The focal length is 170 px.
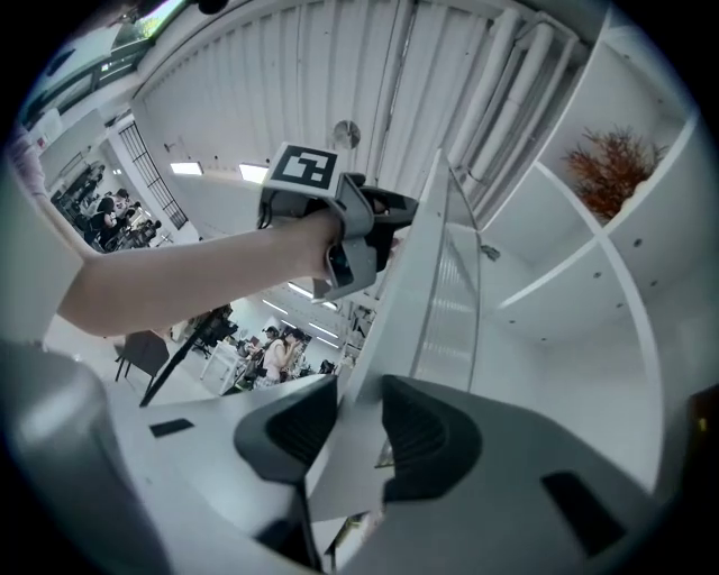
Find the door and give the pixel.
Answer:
(433, 281)

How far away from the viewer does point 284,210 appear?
0.521ft

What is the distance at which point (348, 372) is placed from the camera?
7.531 feet

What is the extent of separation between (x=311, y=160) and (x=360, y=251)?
0.097 m

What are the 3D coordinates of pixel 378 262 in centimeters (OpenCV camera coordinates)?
(2.5, -3.6, 21.9)

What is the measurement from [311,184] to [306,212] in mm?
47

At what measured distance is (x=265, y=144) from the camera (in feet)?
4.817

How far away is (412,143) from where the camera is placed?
1.065 metres

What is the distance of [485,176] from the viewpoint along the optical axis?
75.6cm

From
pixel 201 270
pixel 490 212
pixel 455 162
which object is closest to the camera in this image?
pixel 201 270

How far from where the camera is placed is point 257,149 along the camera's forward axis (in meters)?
1.553

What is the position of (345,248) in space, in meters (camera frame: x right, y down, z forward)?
(-0.012, -0.038, 0.154)

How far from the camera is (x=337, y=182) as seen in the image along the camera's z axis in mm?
133

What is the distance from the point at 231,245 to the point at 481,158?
1.193m

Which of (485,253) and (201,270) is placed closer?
(201,270)

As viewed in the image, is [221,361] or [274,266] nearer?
[274,266]

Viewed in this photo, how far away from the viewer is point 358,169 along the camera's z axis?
1.419 meters

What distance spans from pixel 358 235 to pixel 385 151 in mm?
1568
